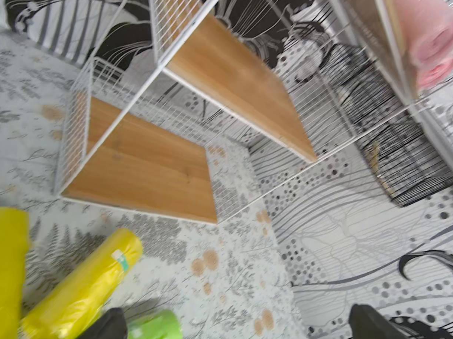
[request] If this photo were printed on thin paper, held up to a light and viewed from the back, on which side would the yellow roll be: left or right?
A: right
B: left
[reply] A
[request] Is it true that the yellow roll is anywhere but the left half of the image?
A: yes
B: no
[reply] B
